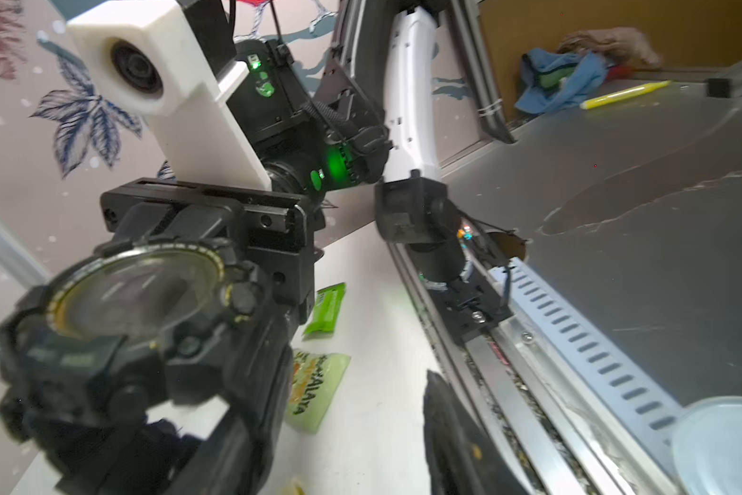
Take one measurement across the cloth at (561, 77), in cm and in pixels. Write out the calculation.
Real size: about 10.3 cm
Edges: (559, 109), (563, 54)
Size in pixels = sqrt((563 - 559)^2 + (109 - 54)^2) = 55 px
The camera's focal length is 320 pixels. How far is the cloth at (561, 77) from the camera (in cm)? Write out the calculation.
Depth = focal length * real size / size in pixels = 320 * 10.3 / 55 = 59.9 cm
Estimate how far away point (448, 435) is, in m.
0.071
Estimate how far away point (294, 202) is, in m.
0.149
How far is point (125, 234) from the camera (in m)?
0.132
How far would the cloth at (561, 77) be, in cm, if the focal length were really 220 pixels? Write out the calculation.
Depth = focal length * real size / size in pixels = 220 * 10.3 / 55 = 41.2 cm
